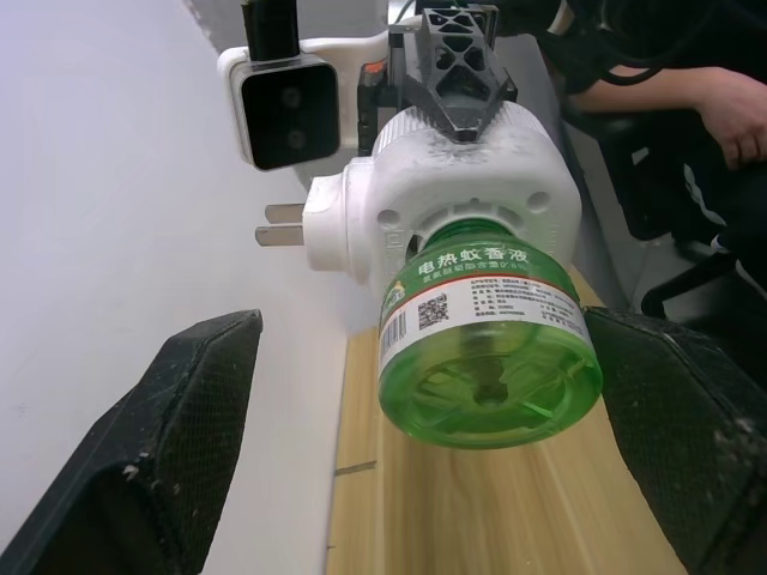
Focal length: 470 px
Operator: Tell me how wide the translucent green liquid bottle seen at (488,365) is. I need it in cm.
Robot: Looks like 3.8 cm.
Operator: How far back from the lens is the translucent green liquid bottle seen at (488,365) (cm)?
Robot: Close to 8.4 cm.
